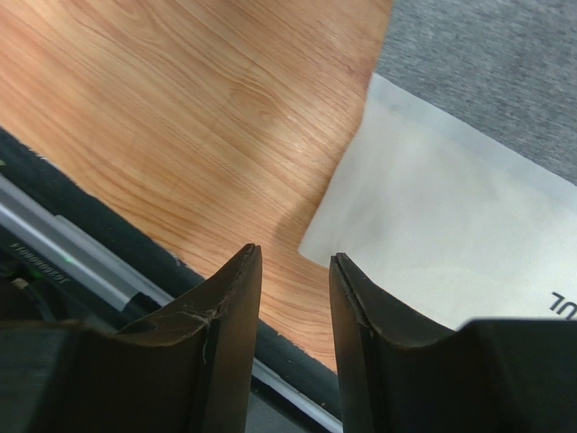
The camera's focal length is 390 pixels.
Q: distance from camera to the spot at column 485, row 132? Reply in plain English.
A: In this image, the depth of the spot at column 485, row 132 is roughly 13 centimeters.
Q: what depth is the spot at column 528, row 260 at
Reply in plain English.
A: From the lens, the spot at column 528, row 260 is about 14 centimeters away.
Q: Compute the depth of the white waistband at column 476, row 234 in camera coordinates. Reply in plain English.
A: As far as I can tell, the white waistband at column 476, row 234 is 15 centimeters from the camera.
